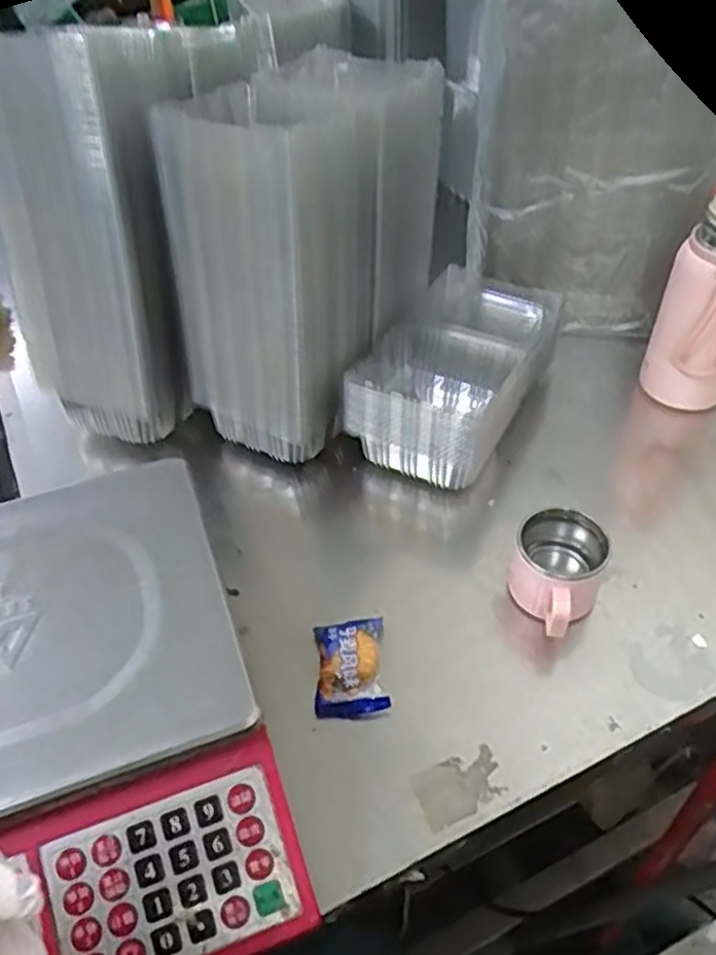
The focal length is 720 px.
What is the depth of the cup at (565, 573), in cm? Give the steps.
Endpoints: (557, 508), (557, 639)
True span ≈ 9.6 cm
Span in pixels = 639 - 508 = 131 px
Depth = focal length × true span / span in pixels = 720 × 9.6 / 131 = 52.8 cm
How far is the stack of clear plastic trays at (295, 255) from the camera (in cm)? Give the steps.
Endpoints: (300, 56), (300, 464)
True span ≈ 36.1 cm
Span in pixels = 464 - 56 = 408 px
Depth = focal length × true span / span in pixels = 720 × 36.1 / 408 = 63.7 cm
